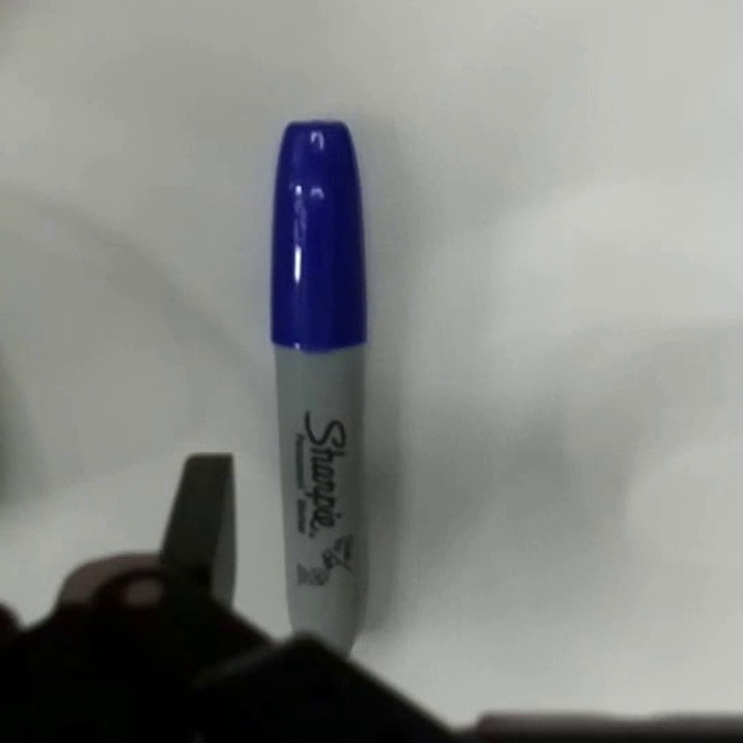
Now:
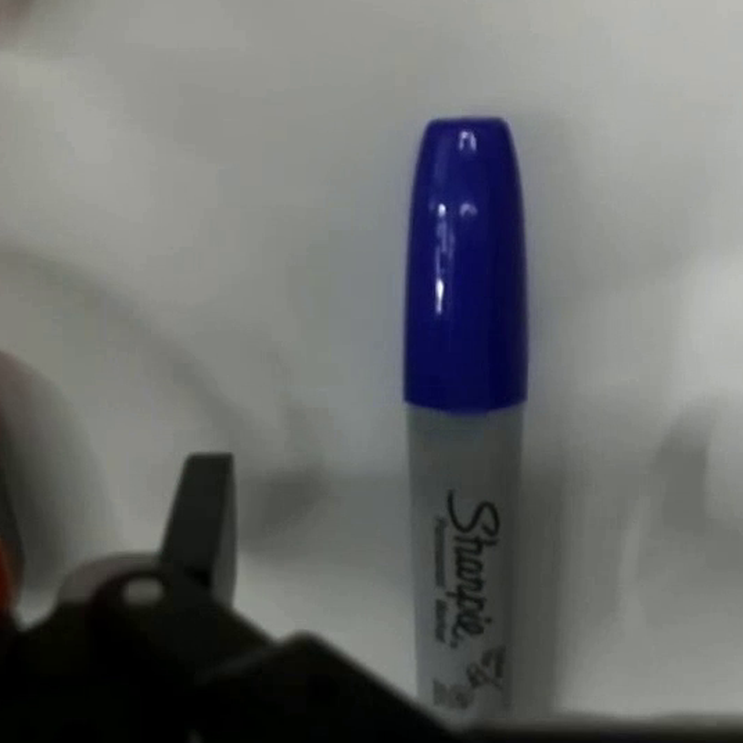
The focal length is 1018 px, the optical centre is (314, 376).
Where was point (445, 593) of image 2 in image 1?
[305, 494]
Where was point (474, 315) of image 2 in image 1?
[324, 274]
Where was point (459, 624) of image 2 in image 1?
[315, 518]
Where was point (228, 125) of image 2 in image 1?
[131, 122]
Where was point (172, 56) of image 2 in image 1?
[86, 66]
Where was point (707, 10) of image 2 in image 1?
[501, 40]
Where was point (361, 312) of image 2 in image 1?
[239, 272]
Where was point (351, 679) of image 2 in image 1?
on the gripper
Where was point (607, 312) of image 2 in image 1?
[431, 273]
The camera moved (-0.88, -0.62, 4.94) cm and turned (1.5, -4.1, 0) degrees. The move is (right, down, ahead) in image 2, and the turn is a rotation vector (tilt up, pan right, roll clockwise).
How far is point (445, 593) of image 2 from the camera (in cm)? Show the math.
Match in image 1: (305, 494)
Lens distortion: small
With the camera's turn undone = (305, 494) rotated by (-1.5, 4.1, 0) degrees = (378, 521)
Shift in y = 521 - 593 = -72 px
Pixels from centre = 521 - 376 = 145 px
Depth = (focal length * move down - pixels from centre * move ahead) / shift = (1018 * (-0.62) - 145 * 4.94) / (-72) = (-631.16 - 716.3) / (-72) = -1347.46 / (-72) = 18.7 cm
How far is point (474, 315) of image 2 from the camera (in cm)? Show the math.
Match in image 1: (324, 274)
Lens distortion: small
With the camera's turn undone = (324, 274) rotated by (-1.5, 4.1, 0) degrees = (397, 301)
Shift in x = 397 - 474 = -77 px
Pixels from centre = 397 - 314 = 83 px
Depth = (focal length * move right - pixels from centre * move ahead) / shift = (1018 * (-0.88) - 83 * 4.94) / (-77) = (-895.84 - 410.02) / (-77) = -1305.86 / (-77) = 17.0 cm
